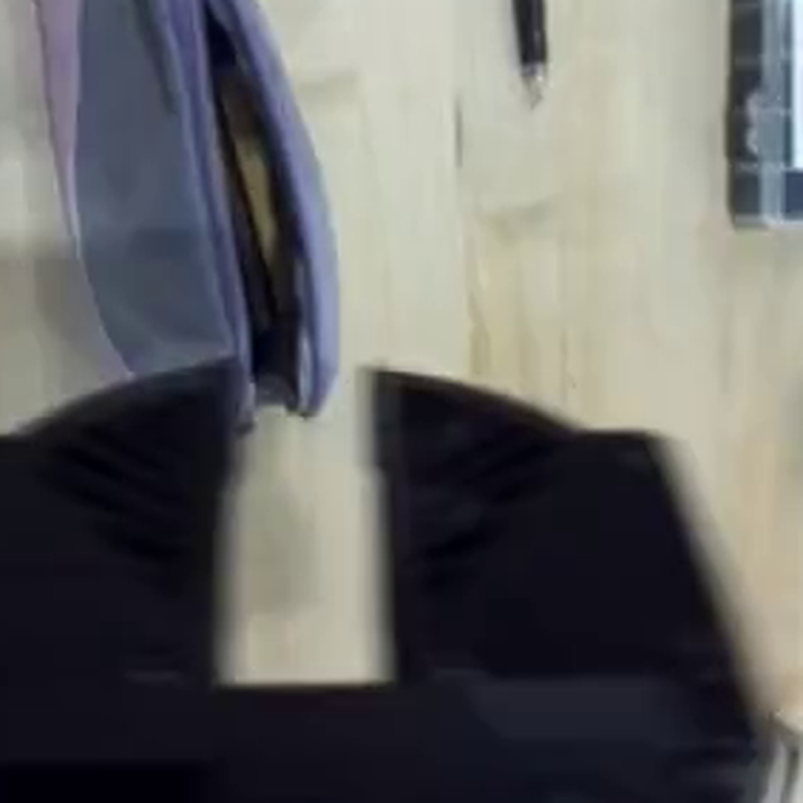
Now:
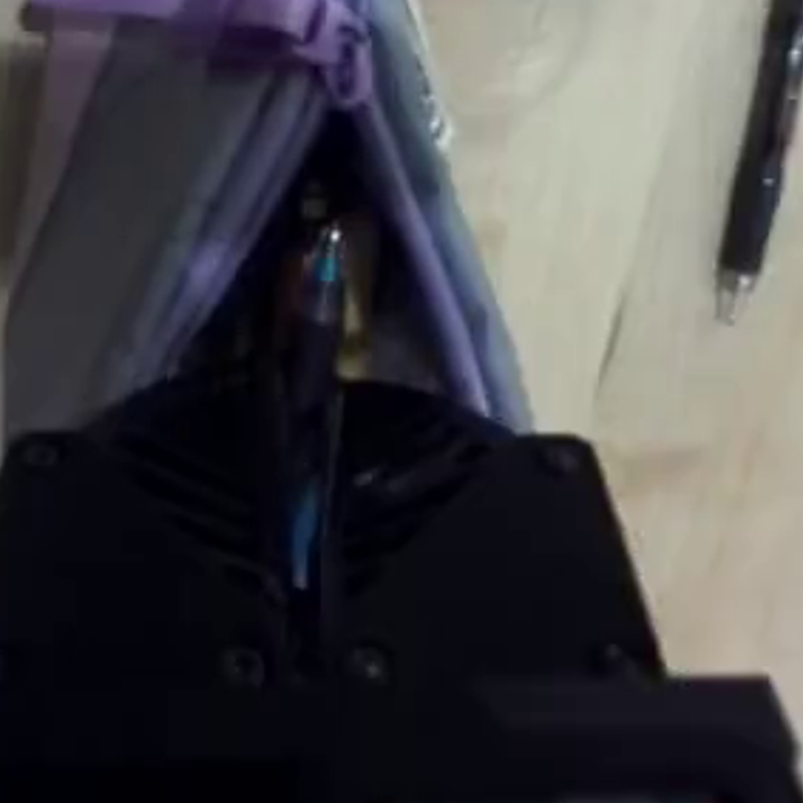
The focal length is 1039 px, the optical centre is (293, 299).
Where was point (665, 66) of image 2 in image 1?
out of view
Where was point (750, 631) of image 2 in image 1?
[635, 333]
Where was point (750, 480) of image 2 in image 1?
[597, 218]
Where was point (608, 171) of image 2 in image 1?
[419, 16]
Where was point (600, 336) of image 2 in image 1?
[448, 132]
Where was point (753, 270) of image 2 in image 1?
[543, 59]
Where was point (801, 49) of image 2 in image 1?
out of view
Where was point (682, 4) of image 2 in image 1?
out of view
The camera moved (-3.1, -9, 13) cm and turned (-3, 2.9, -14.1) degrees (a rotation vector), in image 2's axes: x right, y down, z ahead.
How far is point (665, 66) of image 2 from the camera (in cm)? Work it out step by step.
Same point in image 1: out of view, so can't triangulate
Depth by eye ≈ 29.9 cm
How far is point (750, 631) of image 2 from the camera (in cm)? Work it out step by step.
Same point in image 1: (635, 333)
Lens distortion: small
With the camera's turn undone = (635, 333) rotated by (3, -2.9, 14.1) degrees = (566, 354)
Disparity in y = 354 - 631 = -277 px
Pixels from centre = 354 - 299 = 55 px
Depth = (focal length × move down - pixels from centre × move ahead) / disparity = (1039 × (-9) - 55 × 13) / (-277) = (-9351 - 715) / (-277) = -10066 / (-277) = 36.3 cm
